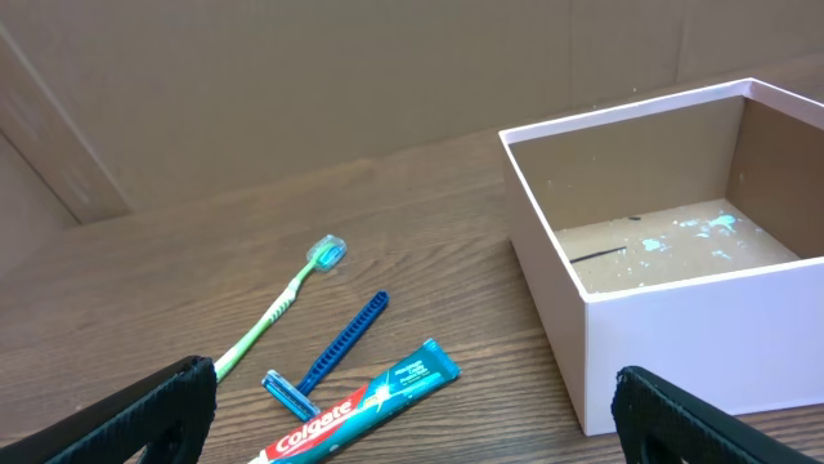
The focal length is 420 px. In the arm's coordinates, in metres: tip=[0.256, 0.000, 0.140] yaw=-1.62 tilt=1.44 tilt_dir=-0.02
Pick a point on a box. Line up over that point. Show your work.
Box: at (676, 175)
Spot straight below the gripper: below the picture
Error right in the picture: about 0.197 m
Error up in the picture: about 0.250 m
Picture right, in the arm's axes = (cos(yaw), sin(yaw)) = (cos(-1.62), sin(-1.62)) = (-0.049, -0.999)
Picture up, in the arm's axes = (-sin(yaw), cos(yaw)) = (0.999, -0.049)
Move = error right * picture right + error up * picture up = 0.197 * (-0.049, -0.999) + 0.250 * (0.999, -0.049) = (0.240, -0.209) m
New position = tip + move = (0.256, 0.000) + (0.240, -0.209) = (0.496, -0.209) m
Length of the move = sqrt(0.240^2 + (-0.209)^2) = 0.318 m
Lined up to begin with (within 0.02 m)? 0.318 >= 0.02, so no
